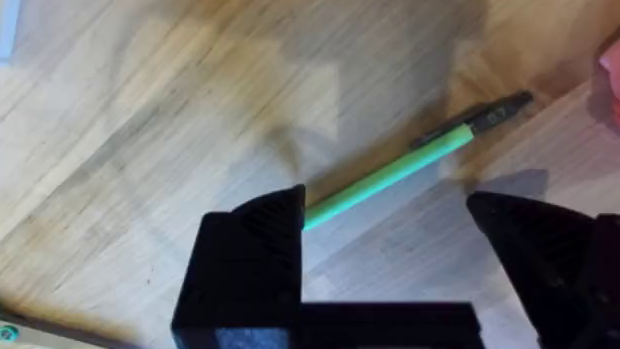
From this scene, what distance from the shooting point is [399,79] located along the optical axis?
19.3 cm

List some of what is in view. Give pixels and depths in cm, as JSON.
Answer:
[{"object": "green pen", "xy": [408, 165], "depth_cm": 19.6}]

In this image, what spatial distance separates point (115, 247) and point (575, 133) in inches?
10.84

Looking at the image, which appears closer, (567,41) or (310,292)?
(567,41)

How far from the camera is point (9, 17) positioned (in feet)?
0.609

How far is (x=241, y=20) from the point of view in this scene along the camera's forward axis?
0.613 feet

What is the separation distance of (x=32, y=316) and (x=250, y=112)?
20.8 centimetres

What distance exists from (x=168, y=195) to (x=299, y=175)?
0.260 feet

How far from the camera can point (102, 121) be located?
204 mm

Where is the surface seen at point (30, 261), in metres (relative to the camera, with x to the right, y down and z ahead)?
(-0.181, 0.056, 0.232)

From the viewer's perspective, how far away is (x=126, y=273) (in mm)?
232

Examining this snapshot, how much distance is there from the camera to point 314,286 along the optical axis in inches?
9.07

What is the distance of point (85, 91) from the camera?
20.0cm

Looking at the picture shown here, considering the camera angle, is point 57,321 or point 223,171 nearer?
point 223,171

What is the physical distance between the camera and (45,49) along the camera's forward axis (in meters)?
0.195

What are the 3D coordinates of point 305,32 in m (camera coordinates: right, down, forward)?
(-0.002, -0.073, 0.187)

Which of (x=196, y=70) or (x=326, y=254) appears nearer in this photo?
(x=196, y=70)

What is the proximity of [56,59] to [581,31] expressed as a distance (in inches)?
10.73
